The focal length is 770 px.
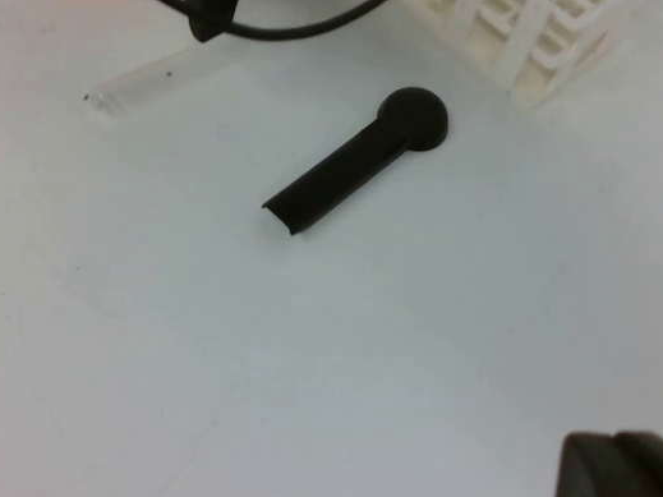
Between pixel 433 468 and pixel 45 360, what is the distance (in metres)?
0.192

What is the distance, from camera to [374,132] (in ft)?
1.427

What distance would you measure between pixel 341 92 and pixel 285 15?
6.5 cm

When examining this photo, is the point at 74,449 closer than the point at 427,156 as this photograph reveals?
Yes

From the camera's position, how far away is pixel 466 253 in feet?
1.400

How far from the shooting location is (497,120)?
47.3 centimetres

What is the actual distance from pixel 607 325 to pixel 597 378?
3.3 cm

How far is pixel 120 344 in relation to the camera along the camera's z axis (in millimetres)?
370

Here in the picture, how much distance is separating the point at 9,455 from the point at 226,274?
0.133 m

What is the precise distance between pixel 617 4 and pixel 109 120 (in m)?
0.294

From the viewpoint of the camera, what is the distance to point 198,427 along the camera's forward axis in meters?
0.359

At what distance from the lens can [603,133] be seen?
485 mm

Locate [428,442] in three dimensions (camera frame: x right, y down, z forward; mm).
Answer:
(47, 94, 374)

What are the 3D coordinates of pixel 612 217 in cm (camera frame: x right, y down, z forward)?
(16.2, -1.7, 45.6)

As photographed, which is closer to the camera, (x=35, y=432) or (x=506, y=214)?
(x=35, y=432)

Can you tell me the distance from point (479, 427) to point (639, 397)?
0.290 ft

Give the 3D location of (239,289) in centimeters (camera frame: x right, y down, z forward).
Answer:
(-4.7, 2.1, 39.4)

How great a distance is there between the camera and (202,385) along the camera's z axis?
36.8cm

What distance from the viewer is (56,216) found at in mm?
395

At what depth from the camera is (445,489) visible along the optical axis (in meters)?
0.365

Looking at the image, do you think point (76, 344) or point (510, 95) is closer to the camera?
point (76, 344)
